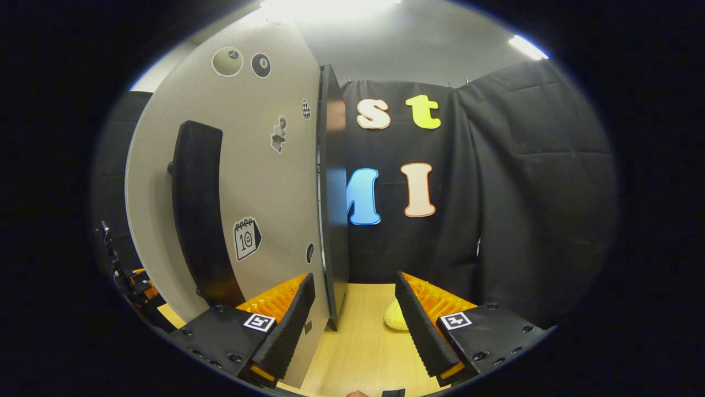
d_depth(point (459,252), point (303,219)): 47.3 cm
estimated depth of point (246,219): 15.6 cm
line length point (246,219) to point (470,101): 122.3 cm
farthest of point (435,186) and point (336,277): Point (435,186)
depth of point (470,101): 71.2 cm
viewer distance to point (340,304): 46.1 cm
